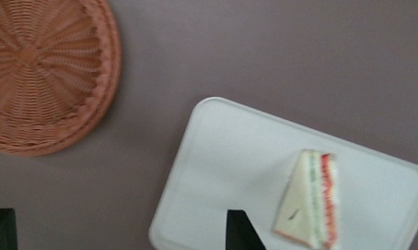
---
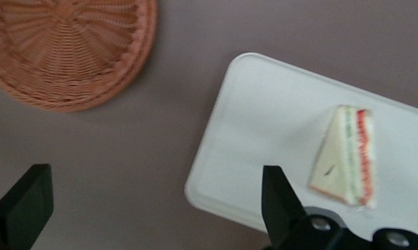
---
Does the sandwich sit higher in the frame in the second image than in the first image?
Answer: yes
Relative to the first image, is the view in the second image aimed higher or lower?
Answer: lower
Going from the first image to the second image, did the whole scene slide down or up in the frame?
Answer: up
